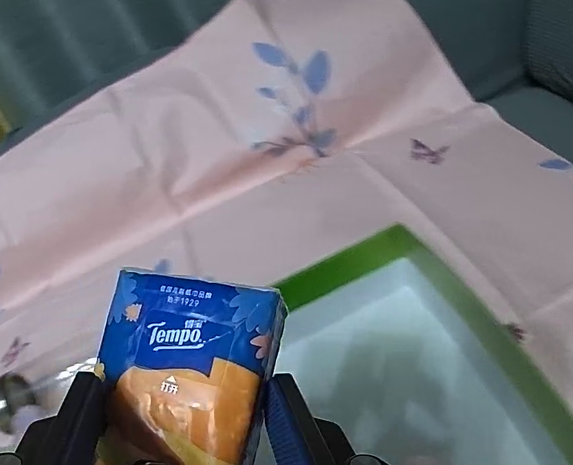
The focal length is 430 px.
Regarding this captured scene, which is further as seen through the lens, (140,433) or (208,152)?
(208,152)

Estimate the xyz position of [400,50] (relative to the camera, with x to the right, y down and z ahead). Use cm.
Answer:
(18.0, -26.6, 58.7)

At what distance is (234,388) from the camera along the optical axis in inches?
4.17

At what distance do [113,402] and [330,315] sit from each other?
0.265 meters

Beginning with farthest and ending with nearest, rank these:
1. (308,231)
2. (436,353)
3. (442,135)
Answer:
(442,135) > (308,231) > (436,353)

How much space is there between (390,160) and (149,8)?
701 mm

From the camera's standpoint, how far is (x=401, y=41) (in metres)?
0.585

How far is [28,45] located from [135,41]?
10.07 inches

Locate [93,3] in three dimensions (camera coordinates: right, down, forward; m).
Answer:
(-0.403, -0.541, 0.821)

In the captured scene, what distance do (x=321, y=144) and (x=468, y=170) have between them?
212 mm

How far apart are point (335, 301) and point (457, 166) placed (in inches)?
10.46

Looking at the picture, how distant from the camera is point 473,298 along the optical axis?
10.28 inches

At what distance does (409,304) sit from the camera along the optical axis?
356 mm

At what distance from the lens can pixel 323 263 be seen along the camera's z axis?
0.328 meters

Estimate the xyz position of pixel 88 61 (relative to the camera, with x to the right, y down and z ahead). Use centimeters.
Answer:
(-44.4, -41.9, 89.1)

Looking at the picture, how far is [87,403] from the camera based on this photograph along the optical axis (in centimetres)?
9.2

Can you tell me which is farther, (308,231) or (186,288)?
(308,231)

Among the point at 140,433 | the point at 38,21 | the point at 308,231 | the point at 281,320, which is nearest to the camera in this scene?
the point at 140,433

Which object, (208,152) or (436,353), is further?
(208,152)

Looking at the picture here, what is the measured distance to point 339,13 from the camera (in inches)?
22.84

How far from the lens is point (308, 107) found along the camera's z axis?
1.874 ft

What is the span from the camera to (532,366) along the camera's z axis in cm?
21.1

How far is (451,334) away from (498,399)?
67 millimetres
